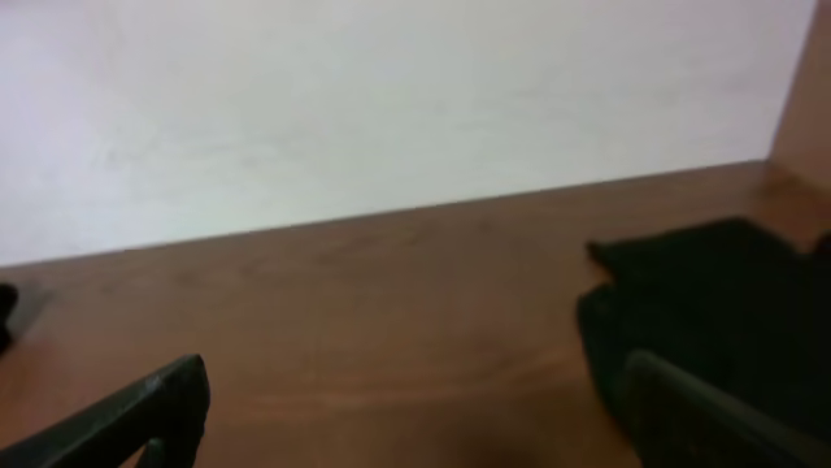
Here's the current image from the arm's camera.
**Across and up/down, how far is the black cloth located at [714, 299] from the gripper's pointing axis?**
right by 30.2 cm / down by 16.4 cm

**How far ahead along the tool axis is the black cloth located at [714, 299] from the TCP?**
about 28.3 cm

